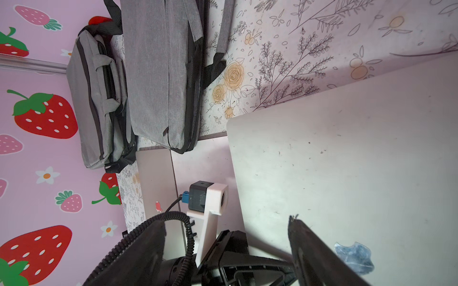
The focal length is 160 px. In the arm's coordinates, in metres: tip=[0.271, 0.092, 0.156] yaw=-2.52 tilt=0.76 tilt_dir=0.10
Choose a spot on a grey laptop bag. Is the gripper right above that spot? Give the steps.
Grey laptop bag: pixel (164, 27)
Spot straight below the gripper: (287, 182)
Offset right in the picture ≈ -0.239 m
Offset up in the picture ≈ 0.223 m
Picture right, in the arm's axes = (cos(yaw), sin(yaw)) = (cos(-2.52), sin(-2.52)) = (-0.813, -0.582)
Picture up, in the arm's axes = (-sin(yaw), cos(yaw)) = (0.582, -0.813)
Move = offset right * picture right + offset up * picture up = -0.239 * (-0.813, -0.582) + 0.223 * (0.582, -0.813) = (0.324, -0.042) m
Goal = tip + move = (0.271, 0.092) + (0.324, -0.042) = (0.595, 0.050) m
Distance to move = sqrt(0.324^2 + (-0.042)^2) = 0.327 m
Lined up (within 0.02 m)? 0.327 >= 0.02, so no
